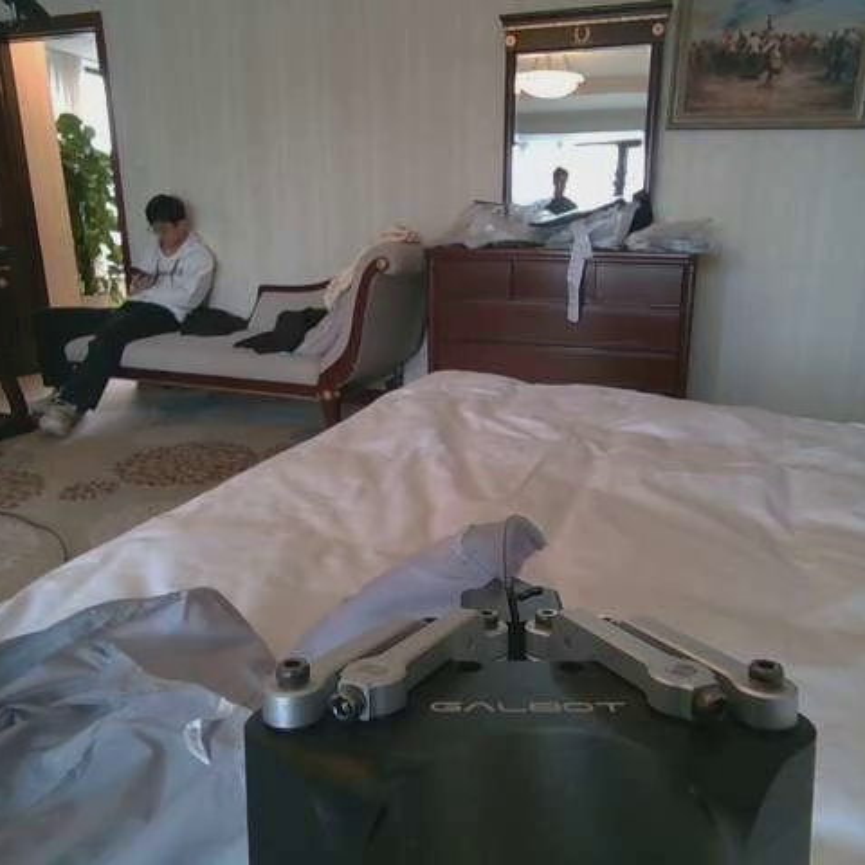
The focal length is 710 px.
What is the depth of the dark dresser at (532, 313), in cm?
310.5
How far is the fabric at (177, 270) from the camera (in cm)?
417.1
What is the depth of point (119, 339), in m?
3.579
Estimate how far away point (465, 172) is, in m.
3.517
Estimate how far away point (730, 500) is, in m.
0.989
